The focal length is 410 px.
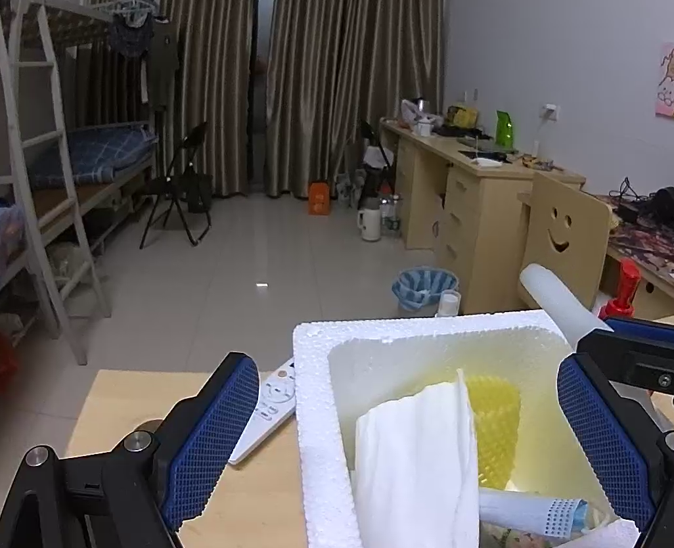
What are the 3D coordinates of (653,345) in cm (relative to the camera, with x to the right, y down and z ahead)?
(10.8, 2.8, 10.8)

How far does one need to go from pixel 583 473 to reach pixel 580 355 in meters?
0.15

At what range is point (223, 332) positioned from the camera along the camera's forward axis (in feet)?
5.65

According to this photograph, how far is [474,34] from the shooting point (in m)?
2.50

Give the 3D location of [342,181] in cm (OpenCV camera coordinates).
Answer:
(3.7, -75.0, 323.2)

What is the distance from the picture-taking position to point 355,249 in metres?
2.56

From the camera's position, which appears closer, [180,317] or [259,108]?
[180,317]

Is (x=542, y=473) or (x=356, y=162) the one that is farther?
(x=356, y=162)

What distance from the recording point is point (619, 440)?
0.07 metres

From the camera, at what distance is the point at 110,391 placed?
0.38 m

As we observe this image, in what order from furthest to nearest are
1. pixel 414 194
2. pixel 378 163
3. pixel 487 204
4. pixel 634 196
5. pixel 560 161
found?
pixel 378 163, pixel 414 194, pixel 560 161, pixel 487 204, pixel 634 196

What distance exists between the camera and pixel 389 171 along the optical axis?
2.84 metres

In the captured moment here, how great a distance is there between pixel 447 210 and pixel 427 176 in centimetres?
53.9

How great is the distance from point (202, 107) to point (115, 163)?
40.32 inches

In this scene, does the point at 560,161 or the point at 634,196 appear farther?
the point at 560,161

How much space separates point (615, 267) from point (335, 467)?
0.95 m

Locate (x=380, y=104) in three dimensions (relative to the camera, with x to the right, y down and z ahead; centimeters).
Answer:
(34.5, -146.0, 326.4)

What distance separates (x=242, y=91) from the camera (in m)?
3.11

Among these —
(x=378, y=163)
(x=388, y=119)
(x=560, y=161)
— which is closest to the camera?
(x=560, y=161)

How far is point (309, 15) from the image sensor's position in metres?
2.83

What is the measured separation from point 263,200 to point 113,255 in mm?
1468

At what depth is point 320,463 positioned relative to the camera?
5.73 inches

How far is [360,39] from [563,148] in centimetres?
209.3
